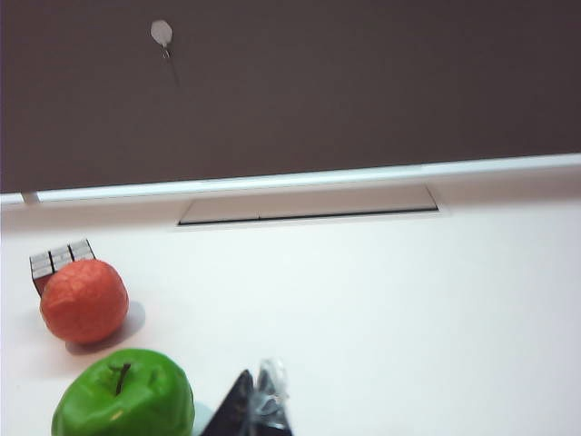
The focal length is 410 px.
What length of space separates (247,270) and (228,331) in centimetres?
10.4

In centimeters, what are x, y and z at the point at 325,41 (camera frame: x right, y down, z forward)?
(4.2, -25.0, 59.2)

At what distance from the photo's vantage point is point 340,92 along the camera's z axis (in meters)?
0.623

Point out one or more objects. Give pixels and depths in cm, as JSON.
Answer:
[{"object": "apple", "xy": [124, 396], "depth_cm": 23.7}]

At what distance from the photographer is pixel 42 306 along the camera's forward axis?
1.180 feet

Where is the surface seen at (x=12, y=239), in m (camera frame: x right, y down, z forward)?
(-0.423, 0.034, 0.618)

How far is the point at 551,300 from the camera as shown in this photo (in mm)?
381

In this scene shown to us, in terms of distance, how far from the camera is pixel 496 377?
0.309 m

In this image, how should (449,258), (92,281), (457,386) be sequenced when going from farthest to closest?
(449,258), (92,281), (457,386)

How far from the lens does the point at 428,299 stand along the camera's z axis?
0.399 m

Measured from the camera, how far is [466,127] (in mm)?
638

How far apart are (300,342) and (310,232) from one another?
208mm

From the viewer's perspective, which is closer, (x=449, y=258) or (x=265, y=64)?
(x=449, y=258)

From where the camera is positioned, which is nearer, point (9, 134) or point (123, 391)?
point (123, 391)

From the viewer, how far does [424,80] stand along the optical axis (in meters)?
0.609

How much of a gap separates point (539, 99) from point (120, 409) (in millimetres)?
659

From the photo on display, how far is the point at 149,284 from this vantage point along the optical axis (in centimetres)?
47.0

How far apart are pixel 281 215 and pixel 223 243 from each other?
102mm
